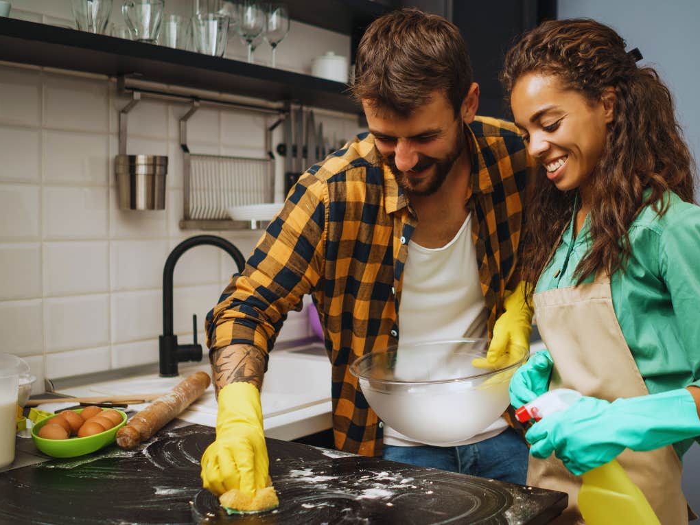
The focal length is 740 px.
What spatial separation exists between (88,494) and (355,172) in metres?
0.82

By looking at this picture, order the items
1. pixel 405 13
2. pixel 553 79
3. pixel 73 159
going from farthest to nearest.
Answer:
1. pixel 73 159
2. pixel 405 13
3. pixel 553 79

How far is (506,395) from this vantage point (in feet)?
4.18

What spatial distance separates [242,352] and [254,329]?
81 mm

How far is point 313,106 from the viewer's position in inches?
93.6

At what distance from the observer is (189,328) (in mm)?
2090

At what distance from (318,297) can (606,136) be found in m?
0.69

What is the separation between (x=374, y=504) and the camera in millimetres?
998

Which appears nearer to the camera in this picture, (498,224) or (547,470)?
(547,470)

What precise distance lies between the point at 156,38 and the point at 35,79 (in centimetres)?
29

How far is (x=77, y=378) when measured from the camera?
1.82 metres

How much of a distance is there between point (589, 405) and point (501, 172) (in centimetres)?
77

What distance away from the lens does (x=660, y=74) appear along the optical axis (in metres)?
2.51

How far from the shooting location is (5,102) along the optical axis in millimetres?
1661

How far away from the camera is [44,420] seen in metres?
1.33

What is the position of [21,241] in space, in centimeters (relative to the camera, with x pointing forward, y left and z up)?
(171, 76, 5)

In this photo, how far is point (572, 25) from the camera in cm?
126

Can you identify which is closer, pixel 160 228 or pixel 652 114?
pixel 652 114

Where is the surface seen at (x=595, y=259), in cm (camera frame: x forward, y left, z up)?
(115, -38, 1)

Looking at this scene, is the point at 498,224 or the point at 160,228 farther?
the point at 160,228

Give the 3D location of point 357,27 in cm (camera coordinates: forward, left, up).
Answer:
(245, -2, 78)

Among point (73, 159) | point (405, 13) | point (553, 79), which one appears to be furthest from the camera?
point (73, 159)

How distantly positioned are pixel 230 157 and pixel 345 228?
0.73 meters
